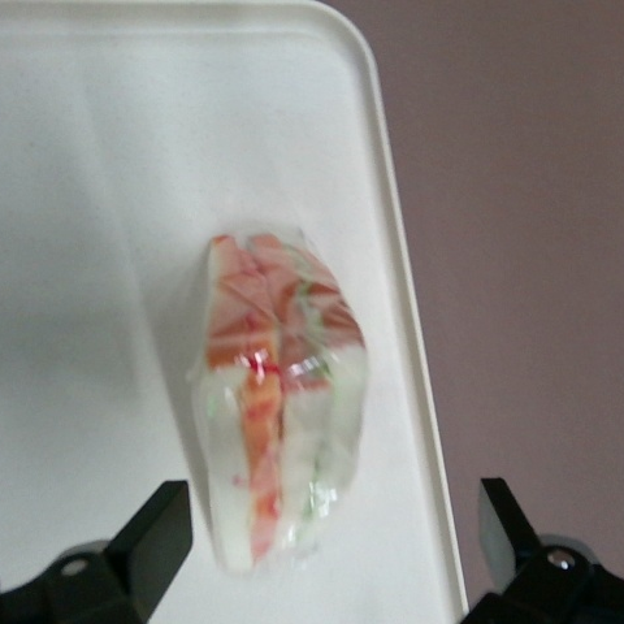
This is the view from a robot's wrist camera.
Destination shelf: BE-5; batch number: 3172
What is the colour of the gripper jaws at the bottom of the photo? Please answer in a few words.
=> Black
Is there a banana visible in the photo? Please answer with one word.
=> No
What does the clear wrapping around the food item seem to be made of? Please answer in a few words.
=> Transparent plastic film
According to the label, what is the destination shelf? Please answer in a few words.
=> BE-5
what sideways move puts the gripper in line with the tray at x=68, y=156, in millimetres?
=> 118 to the left
